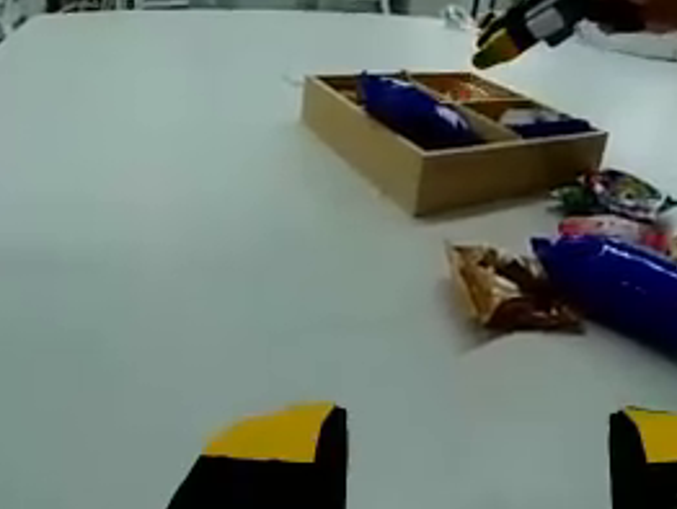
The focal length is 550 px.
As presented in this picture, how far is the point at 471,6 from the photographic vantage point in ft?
11.61

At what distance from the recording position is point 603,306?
26.1 centimetres

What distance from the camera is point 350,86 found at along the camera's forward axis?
0.51 m

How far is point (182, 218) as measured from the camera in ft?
1.13

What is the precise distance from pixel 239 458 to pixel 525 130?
376 mm

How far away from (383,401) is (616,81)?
849 mm

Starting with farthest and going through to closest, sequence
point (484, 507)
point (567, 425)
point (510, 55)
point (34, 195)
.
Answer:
point (510, 55), point (34, 195), point (567, 425), point (484, 507)

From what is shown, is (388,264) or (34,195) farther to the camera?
(34,195)

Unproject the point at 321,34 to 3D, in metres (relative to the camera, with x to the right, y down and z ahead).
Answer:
(-0.040, -0.382, 0.906)

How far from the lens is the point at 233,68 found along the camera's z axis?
66.3 centimetres

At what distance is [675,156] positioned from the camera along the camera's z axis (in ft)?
1.71

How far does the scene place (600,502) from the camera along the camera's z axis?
0.586 feet

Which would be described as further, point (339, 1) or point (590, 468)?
point (339, 1)

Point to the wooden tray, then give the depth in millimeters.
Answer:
(445,174), 362 millimeters

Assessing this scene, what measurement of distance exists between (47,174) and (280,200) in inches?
7.45

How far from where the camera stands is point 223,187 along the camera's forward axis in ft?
1.27

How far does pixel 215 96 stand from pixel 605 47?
3.662 ft

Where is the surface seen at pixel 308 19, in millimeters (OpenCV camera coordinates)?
(-77, -479, 1054)

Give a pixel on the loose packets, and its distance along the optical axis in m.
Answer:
(608, 264), 0.258 m
